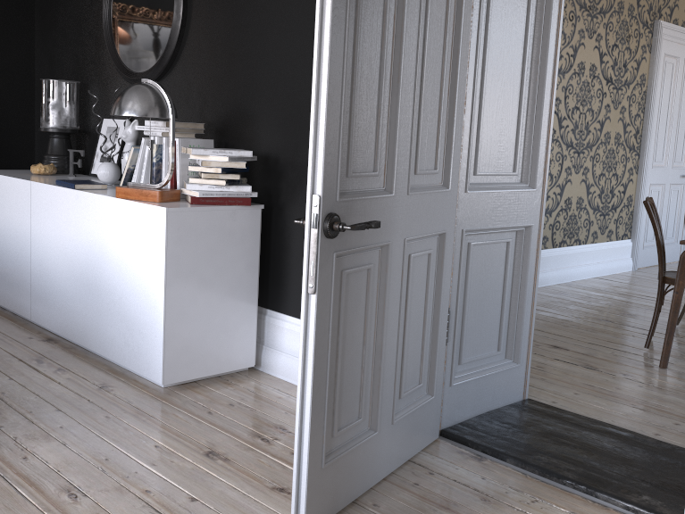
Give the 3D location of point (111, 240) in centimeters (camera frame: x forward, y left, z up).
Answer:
(398, 117, 8)

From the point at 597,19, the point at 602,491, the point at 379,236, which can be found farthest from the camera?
the point at 597,19

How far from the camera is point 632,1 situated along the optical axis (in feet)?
24.7

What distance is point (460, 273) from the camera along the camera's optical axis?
337cm

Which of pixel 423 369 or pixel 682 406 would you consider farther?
pixel 682 406

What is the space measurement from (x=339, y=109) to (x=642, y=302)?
16.3 feet

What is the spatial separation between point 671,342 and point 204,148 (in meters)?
2.88

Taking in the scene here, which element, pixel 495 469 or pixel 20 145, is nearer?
pixel 495 469

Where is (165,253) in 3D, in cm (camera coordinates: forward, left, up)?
(363, 81, 1)

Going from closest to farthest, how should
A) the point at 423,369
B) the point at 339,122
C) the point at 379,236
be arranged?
the point at 339,122 → the point at 379,236 → the point at 423,369

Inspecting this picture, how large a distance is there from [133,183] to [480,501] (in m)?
2.27

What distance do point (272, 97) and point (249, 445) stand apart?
1771mm

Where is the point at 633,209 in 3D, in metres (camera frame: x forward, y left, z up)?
(8.17, -2.99, 0.49)

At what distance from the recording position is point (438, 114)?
3.01 meters

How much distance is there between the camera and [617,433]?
11.5 ft

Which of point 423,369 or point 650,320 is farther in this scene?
point 650,320

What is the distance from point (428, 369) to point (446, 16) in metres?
1.39

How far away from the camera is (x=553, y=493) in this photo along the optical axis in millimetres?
2924

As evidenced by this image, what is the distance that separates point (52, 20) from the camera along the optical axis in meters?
5.72

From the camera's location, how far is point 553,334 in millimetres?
5343

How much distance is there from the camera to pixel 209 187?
12.6 ft

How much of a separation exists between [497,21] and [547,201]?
383 cm

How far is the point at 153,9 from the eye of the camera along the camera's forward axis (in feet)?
15.4
